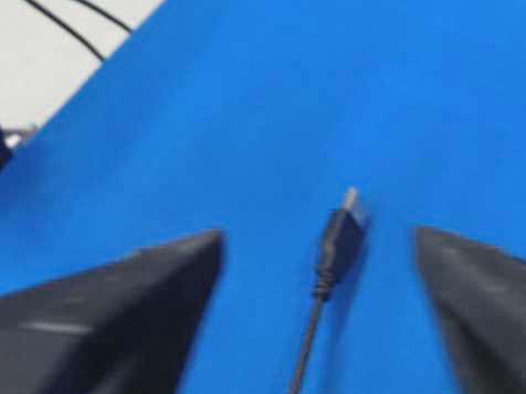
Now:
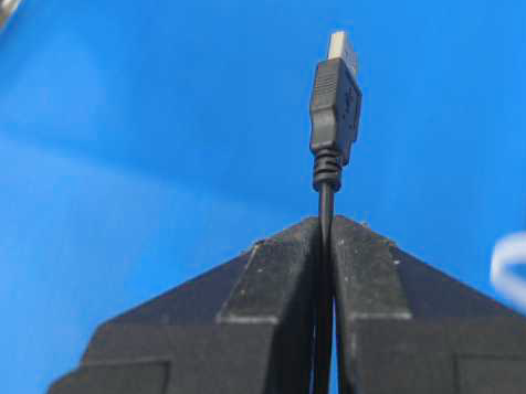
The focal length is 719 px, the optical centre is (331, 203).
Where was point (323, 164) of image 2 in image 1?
moved
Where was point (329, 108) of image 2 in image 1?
moved
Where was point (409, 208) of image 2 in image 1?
out of view
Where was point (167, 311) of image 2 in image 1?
on the gripper
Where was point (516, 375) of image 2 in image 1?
on the gripper
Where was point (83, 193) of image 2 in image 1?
out of view
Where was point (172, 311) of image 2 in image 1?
on the gripper
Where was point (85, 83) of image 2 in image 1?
out of view
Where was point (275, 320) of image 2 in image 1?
on the gripper
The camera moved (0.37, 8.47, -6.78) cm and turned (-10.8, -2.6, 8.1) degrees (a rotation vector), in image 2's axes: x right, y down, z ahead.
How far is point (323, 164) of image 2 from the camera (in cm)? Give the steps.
In image 1: it moved, so can't triangulate
Estimated depth ≈ 16.0 cm
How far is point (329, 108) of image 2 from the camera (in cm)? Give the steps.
In image 1: it moved, so can't triangulate
Estimated depth ≈ 16.1 cm
